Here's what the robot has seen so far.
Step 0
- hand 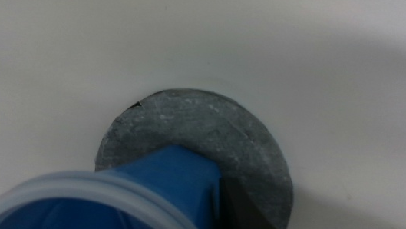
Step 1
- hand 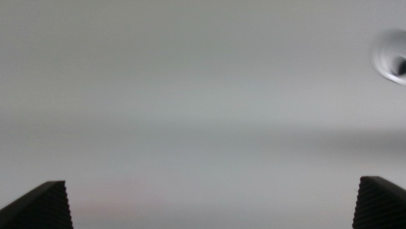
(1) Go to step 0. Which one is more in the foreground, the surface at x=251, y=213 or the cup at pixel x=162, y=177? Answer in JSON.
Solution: {"result": "surface at x=251, y=213"}
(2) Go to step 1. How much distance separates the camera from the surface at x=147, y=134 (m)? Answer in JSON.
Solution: {"result_m": 0.312}
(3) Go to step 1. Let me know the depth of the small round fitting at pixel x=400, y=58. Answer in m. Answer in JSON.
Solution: {"result_m": 0.352}
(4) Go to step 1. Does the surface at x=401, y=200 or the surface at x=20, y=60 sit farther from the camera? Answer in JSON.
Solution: {"result": "surface at x=20, y=60"}
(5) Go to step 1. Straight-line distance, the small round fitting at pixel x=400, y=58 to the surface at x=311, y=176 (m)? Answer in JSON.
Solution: {"result_m": 0.151}
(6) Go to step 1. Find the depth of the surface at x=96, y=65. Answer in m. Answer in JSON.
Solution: {"result_m": 0.313}
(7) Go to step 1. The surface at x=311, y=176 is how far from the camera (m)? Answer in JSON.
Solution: {"result_m": 0.328}
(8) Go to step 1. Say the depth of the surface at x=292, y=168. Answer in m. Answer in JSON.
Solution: {"result_m": 0.327}
